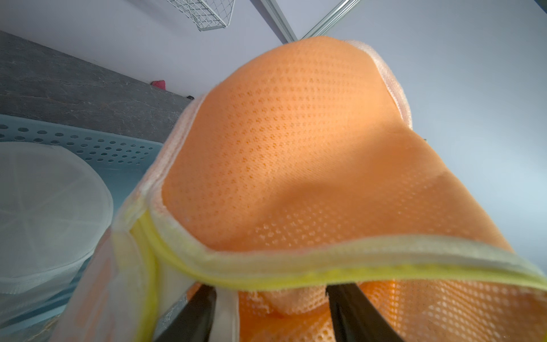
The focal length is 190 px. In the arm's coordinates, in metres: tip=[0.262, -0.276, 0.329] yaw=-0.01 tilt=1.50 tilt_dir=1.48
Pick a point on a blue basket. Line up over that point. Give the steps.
Blue basket: pixel (88, 145)
Going straight down, the gripper lands: below the picture
Offset right in the picture ≈ -0.156 m
Offset up in the picture ≈ 0.212 m
Picture right, in the arm's axes = (cos(yaw), sin(yaw)) = (cos(-0.01), sin(-0.01)) = (1.000, -0.010)
Picture up, in the arm's axes = (-sin(yaw), cos(yaw)) = (0.010, 1.000)
Move = offset right × picture right + offset up × picture up = -0.156 × (1.000, -0.010) + 0.212 × (0.010, 1.000) = (-0.154, 0.214) m
Goal = tip + move = (0.262, -0.276) + (-0.154, 0.214) = (0.108, -0.062) m
Distance to move = √((-0.154)² + 0.214²) = 0.264 m
Lined up before the move (within 0.02 m)? 0.264 ≥ 0.02, so no
